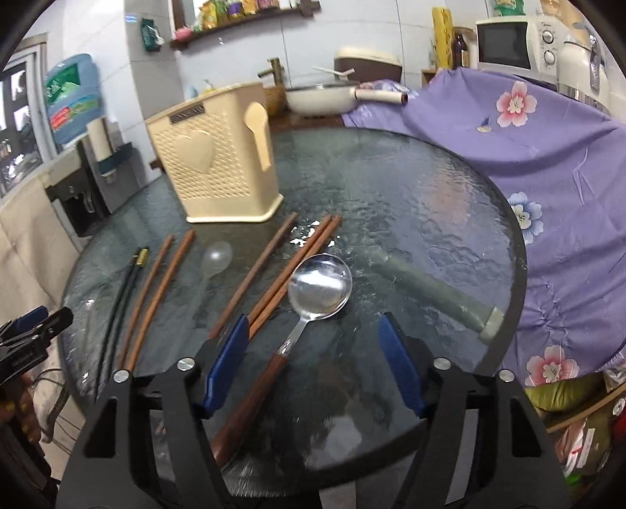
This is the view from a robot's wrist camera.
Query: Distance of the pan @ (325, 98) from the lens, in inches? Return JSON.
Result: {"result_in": 27.2}
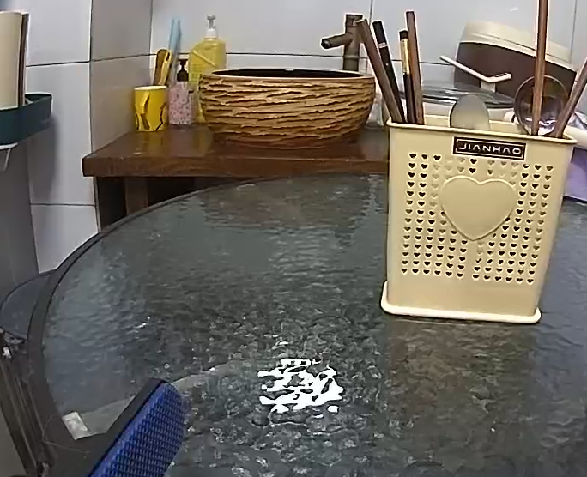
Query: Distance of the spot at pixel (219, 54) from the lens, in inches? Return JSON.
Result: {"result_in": 51.3}
